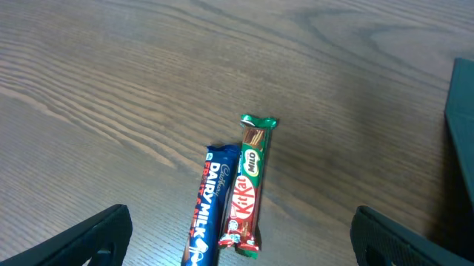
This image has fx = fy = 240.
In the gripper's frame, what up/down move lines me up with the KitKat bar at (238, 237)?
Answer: Down: 0.117 metres.
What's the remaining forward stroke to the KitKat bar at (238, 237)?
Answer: Approximately 0.090 metres.
